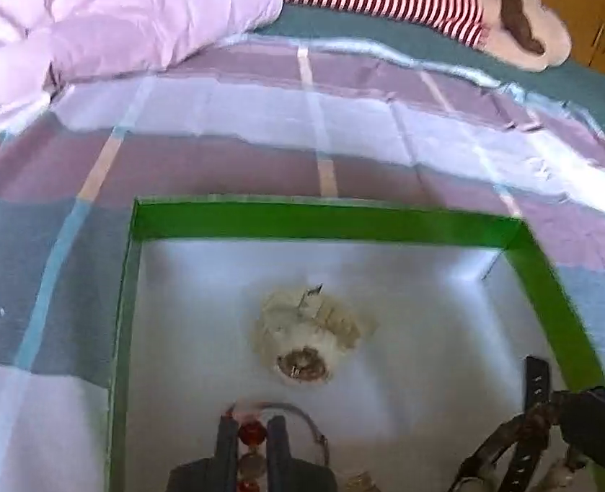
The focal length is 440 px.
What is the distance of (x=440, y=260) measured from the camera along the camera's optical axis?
0.330m

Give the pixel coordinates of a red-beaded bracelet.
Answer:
[251, 436]

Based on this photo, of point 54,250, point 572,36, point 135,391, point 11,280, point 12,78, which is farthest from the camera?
point 572,36

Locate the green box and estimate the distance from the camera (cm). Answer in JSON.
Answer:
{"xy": [547, 289], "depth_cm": 28.1}

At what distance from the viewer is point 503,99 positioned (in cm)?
66.5

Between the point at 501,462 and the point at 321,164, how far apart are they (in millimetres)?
309

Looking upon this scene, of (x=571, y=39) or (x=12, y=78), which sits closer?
(x=12, y=78)

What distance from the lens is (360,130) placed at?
1.637ft

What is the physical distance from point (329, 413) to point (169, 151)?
288 mm

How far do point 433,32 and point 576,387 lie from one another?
0.911 m

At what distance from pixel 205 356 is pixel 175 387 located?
0.092ft

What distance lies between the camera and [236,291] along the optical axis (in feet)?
0.994

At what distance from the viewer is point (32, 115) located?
0.386 m

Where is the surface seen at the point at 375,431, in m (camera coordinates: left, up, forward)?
(-0.046, -0.110, 0.249)

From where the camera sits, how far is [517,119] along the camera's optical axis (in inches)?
24.50

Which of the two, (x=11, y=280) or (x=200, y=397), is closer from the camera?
(x=200, y=397)

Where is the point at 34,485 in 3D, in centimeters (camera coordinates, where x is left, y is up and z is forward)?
(14.6, -12.7, 18.4)

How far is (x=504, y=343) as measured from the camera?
316mm

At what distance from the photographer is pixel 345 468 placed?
0.752 feet
